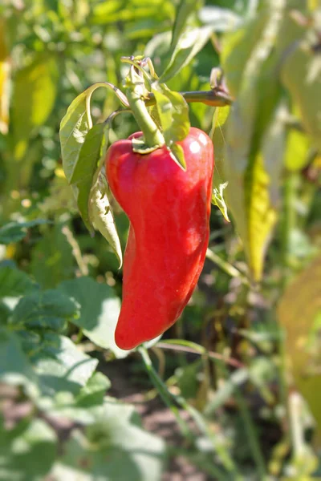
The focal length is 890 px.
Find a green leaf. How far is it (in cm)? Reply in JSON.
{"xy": [253, 188], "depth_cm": 40.7}
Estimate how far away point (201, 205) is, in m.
0.492
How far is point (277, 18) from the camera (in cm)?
39.7
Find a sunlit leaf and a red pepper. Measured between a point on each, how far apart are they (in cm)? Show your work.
Sunlit leaf: pixel (88, 168), depth ≈ 48.9 cm
Red pepper: pixel (160, 232), depth ≈ 49.2 cm
Gap across the image ≈ 5.3 cm
Depth gap = 49.2 − 48.9 = 0.3 cm
Distance = √(gap across the image² + depth gap²) = √(5.3² + 0.3²) = 5.3 cm
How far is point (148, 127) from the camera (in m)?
0.479
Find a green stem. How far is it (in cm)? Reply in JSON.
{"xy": [189, 410], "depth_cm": 68.7}
